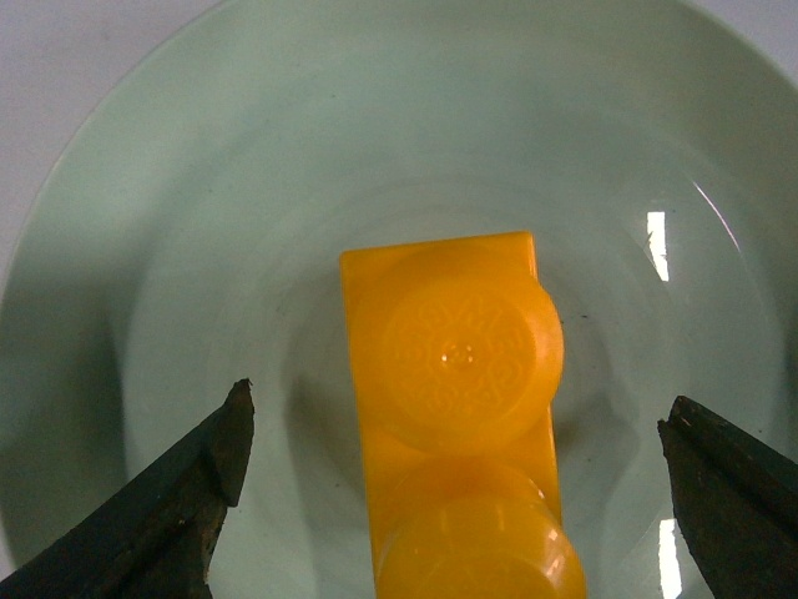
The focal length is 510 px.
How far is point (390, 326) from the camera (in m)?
0.070
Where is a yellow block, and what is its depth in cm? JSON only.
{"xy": [455, 399], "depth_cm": 7.0}
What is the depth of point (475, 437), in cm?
7.2
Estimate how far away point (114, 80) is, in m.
0.117
